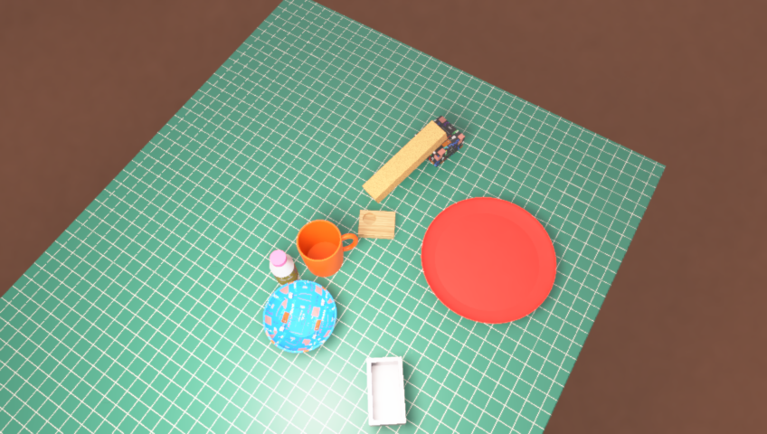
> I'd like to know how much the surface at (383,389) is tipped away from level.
0°
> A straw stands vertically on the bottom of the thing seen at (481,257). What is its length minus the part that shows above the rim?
1.8 centimetres
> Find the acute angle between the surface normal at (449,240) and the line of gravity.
0°
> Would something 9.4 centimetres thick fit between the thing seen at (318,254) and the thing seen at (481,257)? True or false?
True
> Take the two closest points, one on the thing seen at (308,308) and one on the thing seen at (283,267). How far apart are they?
0.9 centimetres
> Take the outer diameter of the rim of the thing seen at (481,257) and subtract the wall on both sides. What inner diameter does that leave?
27.6 centimetres
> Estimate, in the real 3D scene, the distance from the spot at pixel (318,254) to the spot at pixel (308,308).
11.8 centimetres
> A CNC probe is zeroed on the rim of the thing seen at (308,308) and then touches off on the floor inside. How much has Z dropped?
4.7 centimetres
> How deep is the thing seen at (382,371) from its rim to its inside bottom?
4.2 centimetres
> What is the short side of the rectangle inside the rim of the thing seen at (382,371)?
5.1 centimetres
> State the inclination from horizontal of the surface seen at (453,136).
1°
